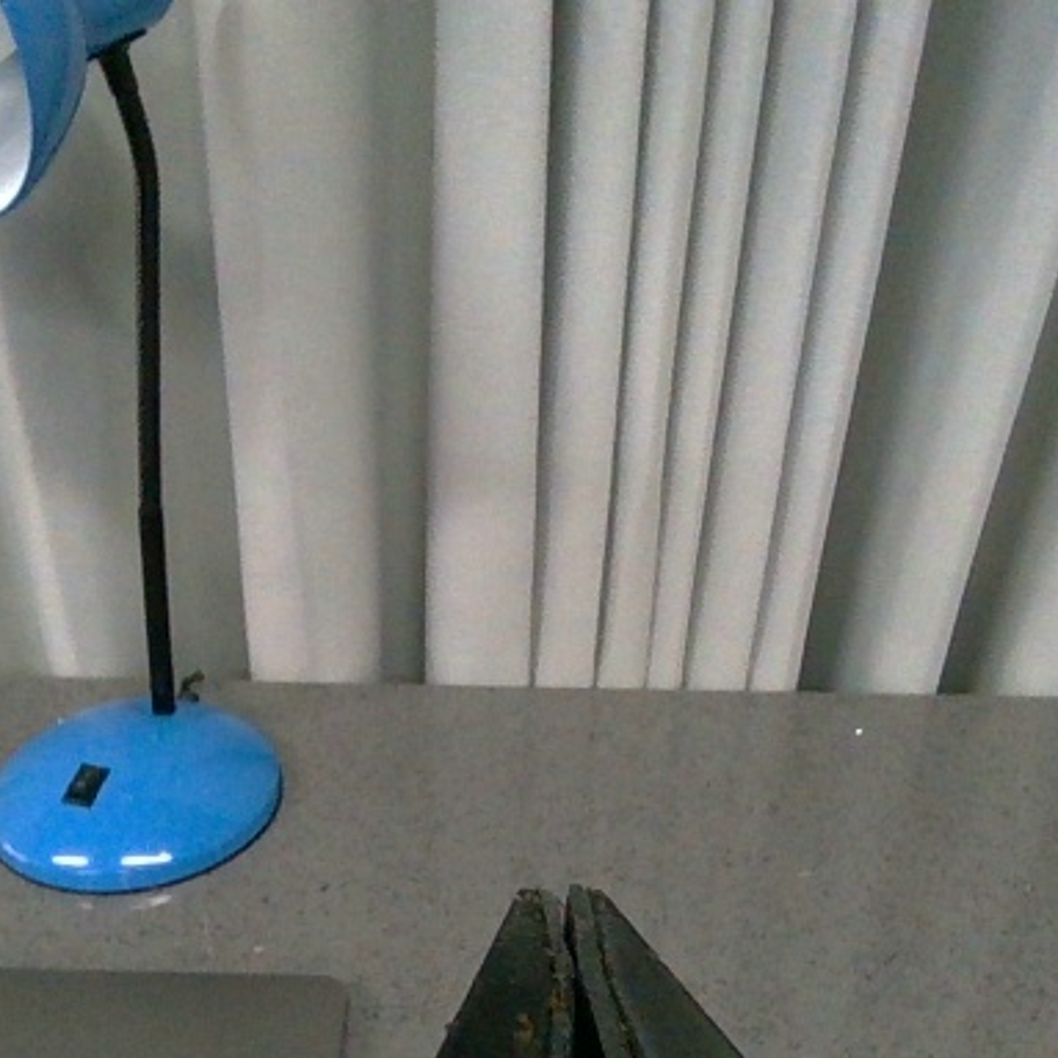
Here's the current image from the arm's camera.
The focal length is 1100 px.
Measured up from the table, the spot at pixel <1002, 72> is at 0.314 metres.
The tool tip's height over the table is 0.257 metres.
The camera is 0.328 metres above the table.
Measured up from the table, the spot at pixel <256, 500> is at 0.111 metres.
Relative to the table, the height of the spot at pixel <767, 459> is 0.142 metres.
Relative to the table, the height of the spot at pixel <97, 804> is 0.025 metres.
